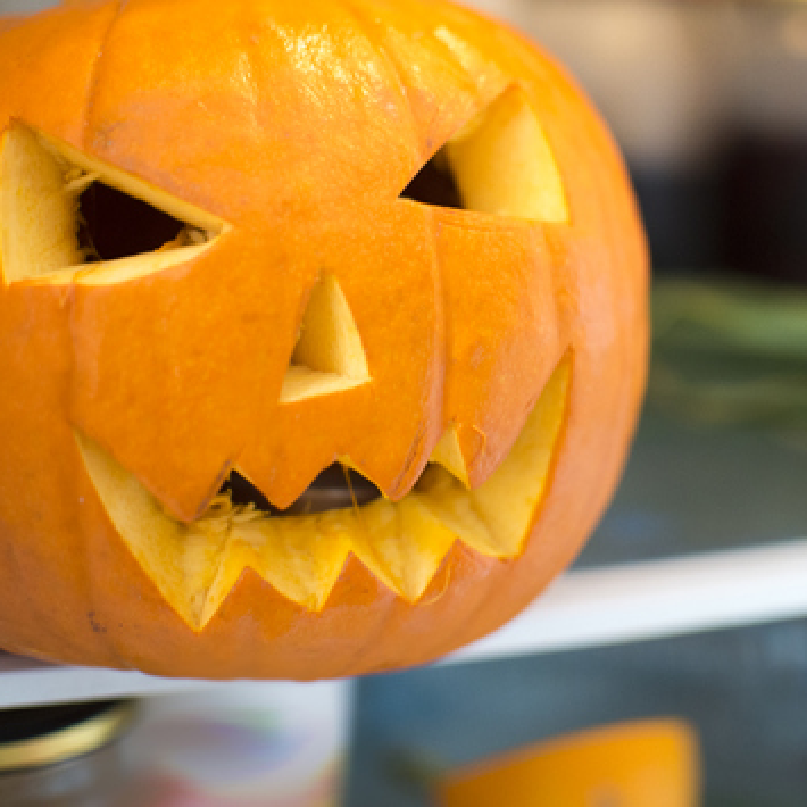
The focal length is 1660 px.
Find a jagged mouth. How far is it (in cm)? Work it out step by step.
Pixel: (333, 521)
Endpoints: (132, 553), (542, 489)
Span in pixels = √((542 - 132)² + (553 - 489)²) = 415 px
Physical span ≈ 9.0 cm
Depth = focal length × physical span / span in pixels = 1660 × 9.0 / 415 = 36.0 cm
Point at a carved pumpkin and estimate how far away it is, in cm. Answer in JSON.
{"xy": [210, 323], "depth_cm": 33.6}
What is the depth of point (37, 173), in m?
0.356
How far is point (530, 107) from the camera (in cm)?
38.2
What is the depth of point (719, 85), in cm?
74.6
